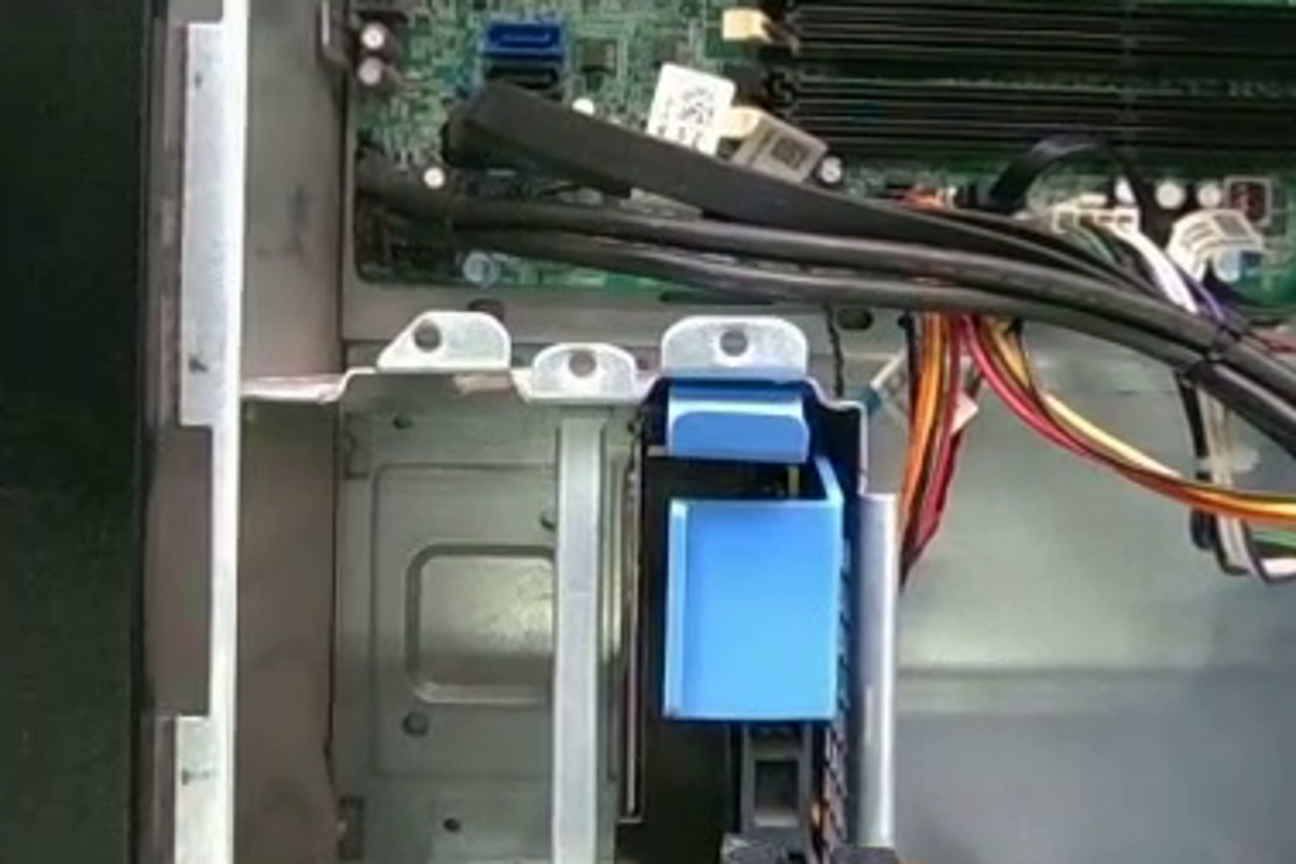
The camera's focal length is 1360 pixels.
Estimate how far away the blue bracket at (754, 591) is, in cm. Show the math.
Real size ≈ 4.0 cm
Opposite edges: (753, 721), (757, 389)
Apparent size = √((757 - 753)² + (721 - 389)²) = 332 px
Distance from the camera = focal length · real size / apparent size = 1360 · 4.0 / 332 = 16.4 cm
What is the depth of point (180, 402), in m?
0.15
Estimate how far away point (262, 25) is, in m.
0.24
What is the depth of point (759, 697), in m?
0.16
